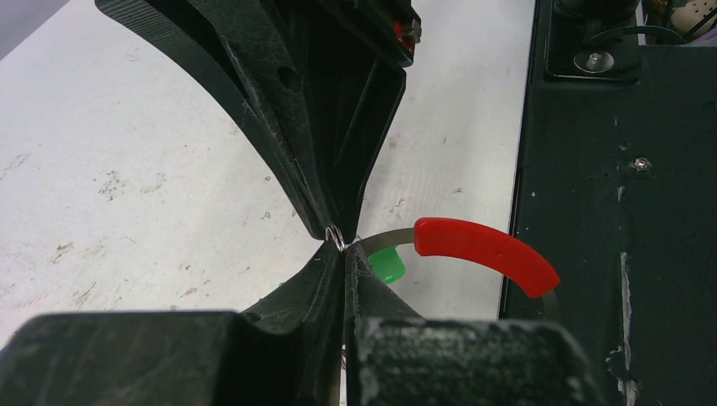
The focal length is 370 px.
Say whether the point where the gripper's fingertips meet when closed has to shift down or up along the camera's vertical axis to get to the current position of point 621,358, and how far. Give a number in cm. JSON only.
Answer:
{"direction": "down", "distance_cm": 6.5}

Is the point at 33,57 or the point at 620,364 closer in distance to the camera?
the point at 620,364

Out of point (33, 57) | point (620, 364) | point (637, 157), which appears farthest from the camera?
point (33, 57)

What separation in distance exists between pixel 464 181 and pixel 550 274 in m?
0.12

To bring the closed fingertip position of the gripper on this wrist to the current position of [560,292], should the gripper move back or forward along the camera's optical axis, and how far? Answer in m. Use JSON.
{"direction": "forward", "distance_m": 0.071}

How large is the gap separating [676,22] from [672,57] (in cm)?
5.9

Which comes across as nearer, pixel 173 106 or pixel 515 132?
pixel 515 132

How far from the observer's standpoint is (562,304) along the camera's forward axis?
0.710ft

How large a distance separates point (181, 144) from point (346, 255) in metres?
0.29

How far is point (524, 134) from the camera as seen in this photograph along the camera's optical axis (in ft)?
0.94

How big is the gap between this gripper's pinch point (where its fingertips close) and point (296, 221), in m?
0.14

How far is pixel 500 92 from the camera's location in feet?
1.03

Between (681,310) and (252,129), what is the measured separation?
24.6 cm

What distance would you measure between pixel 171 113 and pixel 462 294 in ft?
1.11

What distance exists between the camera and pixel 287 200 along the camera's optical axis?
0.966 feet

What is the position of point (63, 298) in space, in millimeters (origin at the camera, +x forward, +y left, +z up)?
(283, 229, -71)

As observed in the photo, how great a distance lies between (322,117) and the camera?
0.13 metres

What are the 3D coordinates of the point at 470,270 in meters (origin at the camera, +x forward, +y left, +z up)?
(0.238, -0.074, -0.041)

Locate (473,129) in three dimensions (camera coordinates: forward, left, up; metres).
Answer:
(0.299, -0.095, 0.063)

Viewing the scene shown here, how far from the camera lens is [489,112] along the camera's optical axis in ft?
1.00

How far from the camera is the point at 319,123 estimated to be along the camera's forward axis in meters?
0.12

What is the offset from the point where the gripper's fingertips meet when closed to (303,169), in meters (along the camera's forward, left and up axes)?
(-0.011, 0.015, 0.031)

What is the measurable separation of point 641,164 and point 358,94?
22.8cm

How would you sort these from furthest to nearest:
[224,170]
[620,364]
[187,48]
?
[224,170] → [620,364] → [187,48]

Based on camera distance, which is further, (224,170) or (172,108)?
(172,108)

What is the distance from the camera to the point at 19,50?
0.52 meters

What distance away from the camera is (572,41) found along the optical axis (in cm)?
32.3
